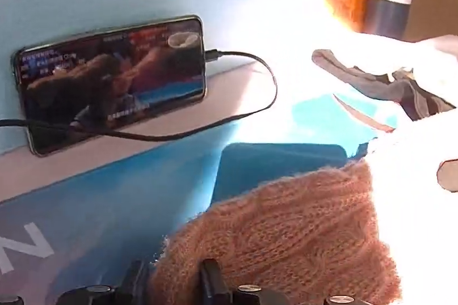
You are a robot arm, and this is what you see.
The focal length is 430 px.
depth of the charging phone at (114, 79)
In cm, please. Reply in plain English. Seen from the camera, the charging phone at (114, 79) lies at a depth of 29.5 cm.
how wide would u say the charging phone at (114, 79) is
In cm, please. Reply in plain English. From the image, the width of the charging phone at (114, 79) is estimated at 7.0 cm.
